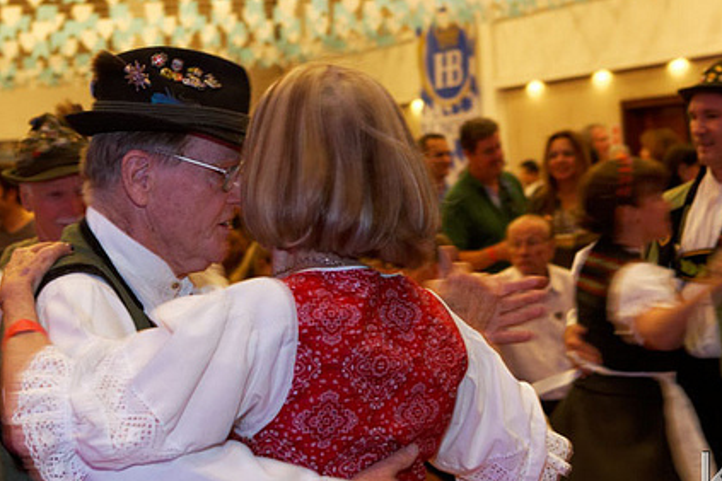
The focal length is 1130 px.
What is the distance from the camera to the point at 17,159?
264 cm

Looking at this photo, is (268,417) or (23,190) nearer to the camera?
(268,417)

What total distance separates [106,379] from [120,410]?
0.15 ft

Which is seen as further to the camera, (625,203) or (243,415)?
(625,203)

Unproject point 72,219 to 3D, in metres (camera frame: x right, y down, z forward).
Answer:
(-0.68, -0.05, 2.64)

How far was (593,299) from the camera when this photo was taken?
3.06 metres

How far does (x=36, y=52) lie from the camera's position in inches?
517

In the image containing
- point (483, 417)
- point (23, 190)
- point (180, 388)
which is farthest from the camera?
point (23, 190)

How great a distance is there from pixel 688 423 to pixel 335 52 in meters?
13.4

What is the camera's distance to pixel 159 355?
1.21 m

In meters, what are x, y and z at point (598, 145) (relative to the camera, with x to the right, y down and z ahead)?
(1.68, -0.68, 8.14)

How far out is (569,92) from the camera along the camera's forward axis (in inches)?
505

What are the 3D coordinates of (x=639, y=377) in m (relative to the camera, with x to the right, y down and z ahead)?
(0.71, 0.35, 2.96)

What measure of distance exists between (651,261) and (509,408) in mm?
2063

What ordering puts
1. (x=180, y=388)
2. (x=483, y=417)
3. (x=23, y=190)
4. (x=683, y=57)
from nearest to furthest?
(x=180, y=388), (x=483, y=417), (x=23, y=190), (x=683, y=57)

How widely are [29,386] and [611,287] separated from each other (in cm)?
205

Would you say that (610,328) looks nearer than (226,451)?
No

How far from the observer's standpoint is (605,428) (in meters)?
2.86

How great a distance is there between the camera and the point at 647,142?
7289 millimetres

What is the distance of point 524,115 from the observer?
44.2 ft

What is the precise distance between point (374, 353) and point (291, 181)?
0.22 meters

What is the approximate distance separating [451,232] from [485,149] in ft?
1.36

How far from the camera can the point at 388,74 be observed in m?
16.4
